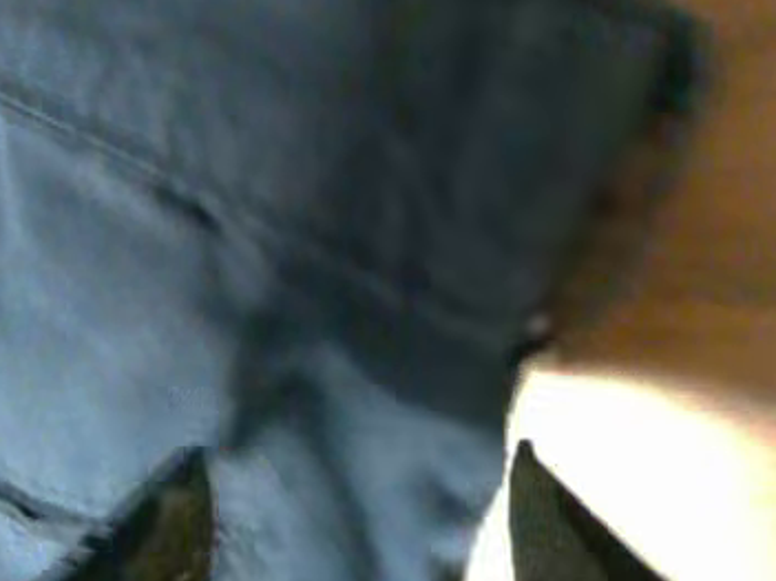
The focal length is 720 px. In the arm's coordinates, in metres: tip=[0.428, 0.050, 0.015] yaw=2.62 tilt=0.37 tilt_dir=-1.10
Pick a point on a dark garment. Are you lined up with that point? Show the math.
Dark garment: pixel (142, 129)
Going straight down, the gripper lands at: (391, 436)
Offset right in the image ≈ -0.042 m
Offset up in the image ≈ 0.047 m
Image right, in the arm's axes = (cos(yaw), sin(yaw)) = (cos(2.62), sin(2.62)) = (-0.867, 0.498)
Image up, in the arm's axes = (-sin(yaw), cos(yaw)) = (-0.498, -0.867)
Move = offset right × image right + offset up × image up = -0.042 × (-0.867, 0.498) + 0.047 × (-0.498, -0.867) = (0.013, -0.062) m
New position = tip + move = (0.428, 0.050) + (0.013, -0.062) = (0.441, -0.012) m
Distance to move = √(0.013² + (-0.062)²) = 0.063 m
Lined up (within 0.02 m)? 0.063 ≥ 0.02, so no
